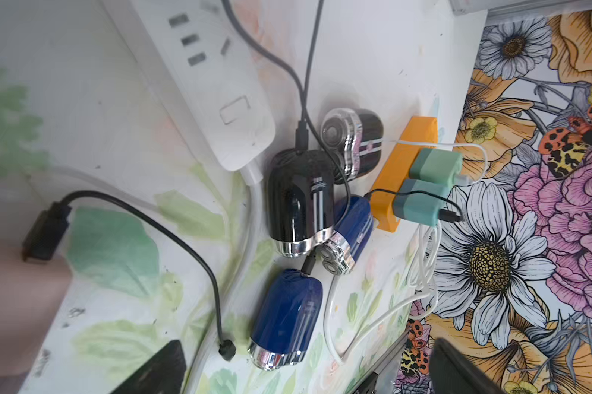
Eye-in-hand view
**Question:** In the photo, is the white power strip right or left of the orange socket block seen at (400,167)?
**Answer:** left

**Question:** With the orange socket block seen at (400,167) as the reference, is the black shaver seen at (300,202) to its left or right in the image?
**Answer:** left

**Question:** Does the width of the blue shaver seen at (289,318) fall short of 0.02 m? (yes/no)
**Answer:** No.

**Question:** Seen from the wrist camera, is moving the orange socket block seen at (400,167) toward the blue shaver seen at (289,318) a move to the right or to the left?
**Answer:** left

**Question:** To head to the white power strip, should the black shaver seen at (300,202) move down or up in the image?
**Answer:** up

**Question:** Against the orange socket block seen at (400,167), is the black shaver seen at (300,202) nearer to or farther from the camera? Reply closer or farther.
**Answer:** closer

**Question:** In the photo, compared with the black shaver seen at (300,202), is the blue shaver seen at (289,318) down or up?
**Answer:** down

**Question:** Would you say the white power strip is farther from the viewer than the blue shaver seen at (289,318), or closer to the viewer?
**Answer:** closer

